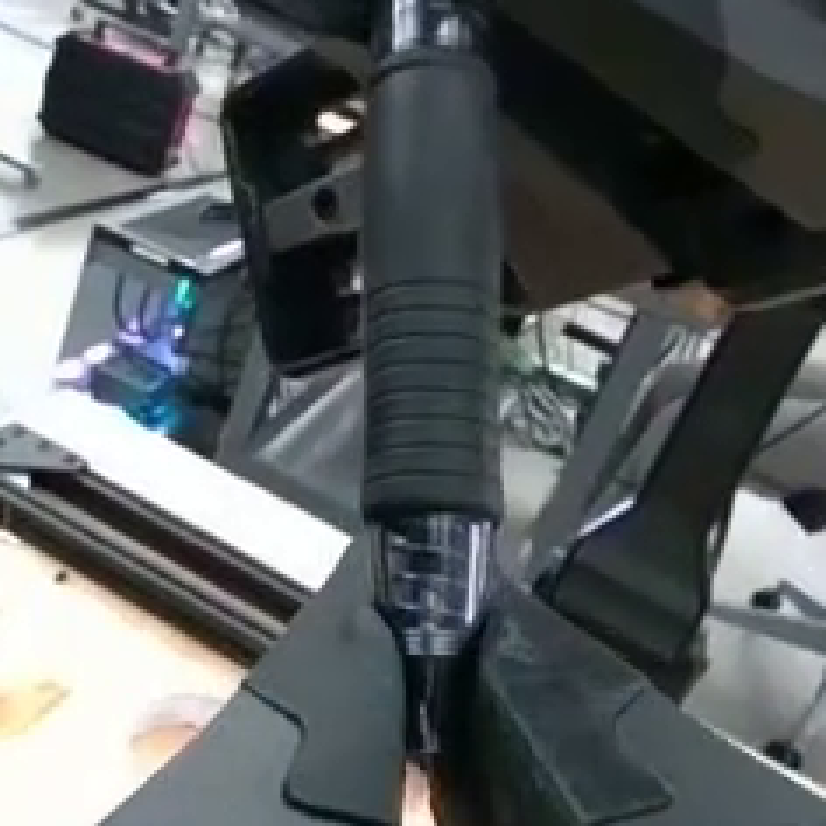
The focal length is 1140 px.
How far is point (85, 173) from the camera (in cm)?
414.6
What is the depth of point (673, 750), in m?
0.066
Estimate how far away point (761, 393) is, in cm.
53.9
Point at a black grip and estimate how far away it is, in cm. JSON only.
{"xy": [428, 166], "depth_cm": 9.8}
